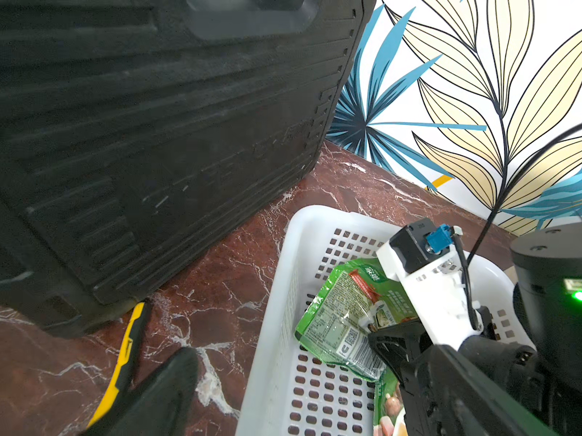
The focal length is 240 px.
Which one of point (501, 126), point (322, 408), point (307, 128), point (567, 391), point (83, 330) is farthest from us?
point (501, 126)

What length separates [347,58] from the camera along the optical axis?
0.279 m

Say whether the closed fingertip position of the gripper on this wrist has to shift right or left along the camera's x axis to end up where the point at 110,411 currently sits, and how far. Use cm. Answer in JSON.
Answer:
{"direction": "left", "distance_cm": 5.6}

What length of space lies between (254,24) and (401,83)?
37.3 cm

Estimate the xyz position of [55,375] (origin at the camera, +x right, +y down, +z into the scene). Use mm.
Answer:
(-195, 123, 223)

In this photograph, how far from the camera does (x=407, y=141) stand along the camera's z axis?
49.5cm

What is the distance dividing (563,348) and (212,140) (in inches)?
9.33

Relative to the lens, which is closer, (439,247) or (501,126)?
(439,247)

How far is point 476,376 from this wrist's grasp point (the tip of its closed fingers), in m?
0.054

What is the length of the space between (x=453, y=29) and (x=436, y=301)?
414mm

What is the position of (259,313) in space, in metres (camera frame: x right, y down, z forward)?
(-0.034, 0.102, 0.285)

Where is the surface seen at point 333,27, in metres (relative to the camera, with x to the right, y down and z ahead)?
(0.041, -0.168, 0.227)

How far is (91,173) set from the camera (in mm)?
141

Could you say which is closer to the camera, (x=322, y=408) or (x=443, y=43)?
(x=322, y=408)

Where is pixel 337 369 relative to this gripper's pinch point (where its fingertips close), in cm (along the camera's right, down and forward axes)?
(4.2, 10.3, 16.5)

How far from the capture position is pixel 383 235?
0.858 feet

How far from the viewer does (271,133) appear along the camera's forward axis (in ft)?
0.834

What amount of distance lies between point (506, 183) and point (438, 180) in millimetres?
129

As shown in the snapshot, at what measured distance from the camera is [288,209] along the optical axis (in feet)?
1.268

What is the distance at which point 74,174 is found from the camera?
0.135 meters

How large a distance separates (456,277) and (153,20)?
241mm

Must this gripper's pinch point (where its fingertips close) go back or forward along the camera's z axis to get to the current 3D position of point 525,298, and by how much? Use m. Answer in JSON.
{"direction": "forward", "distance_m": 0.020}

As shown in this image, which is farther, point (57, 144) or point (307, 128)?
point (307, 128)

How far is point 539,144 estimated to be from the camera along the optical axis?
1.335ft

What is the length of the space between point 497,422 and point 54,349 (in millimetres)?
316

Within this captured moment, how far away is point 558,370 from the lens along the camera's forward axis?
0.351ft

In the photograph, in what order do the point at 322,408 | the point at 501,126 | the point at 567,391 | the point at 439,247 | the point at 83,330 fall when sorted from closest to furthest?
the point at 567,391 → the point at 439,247 → the point at 83,330 → the point at 322,408 → the point at 501,126
